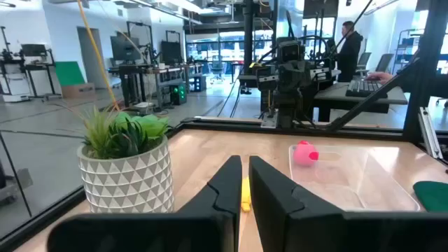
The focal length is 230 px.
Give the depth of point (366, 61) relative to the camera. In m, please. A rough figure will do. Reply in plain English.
From the lens, point (366, 61) is about 4.89 m away.

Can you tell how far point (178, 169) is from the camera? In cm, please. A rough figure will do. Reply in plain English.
From where the picture was taken, point (178, 169) is about 53 cm away.

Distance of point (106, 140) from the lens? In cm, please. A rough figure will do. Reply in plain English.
Measured from the camera, point (106, 140) is 30 cm away.

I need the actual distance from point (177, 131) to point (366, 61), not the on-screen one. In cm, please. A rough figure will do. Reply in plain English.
The estimated distance from point (366, 61) to point (177, 131) is 543 cm.

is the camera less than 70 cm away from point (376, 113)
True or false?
false

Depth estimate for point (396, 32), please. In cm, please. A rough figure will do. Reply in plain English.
The distance between the lens and point (396, 32) is 450 cm.

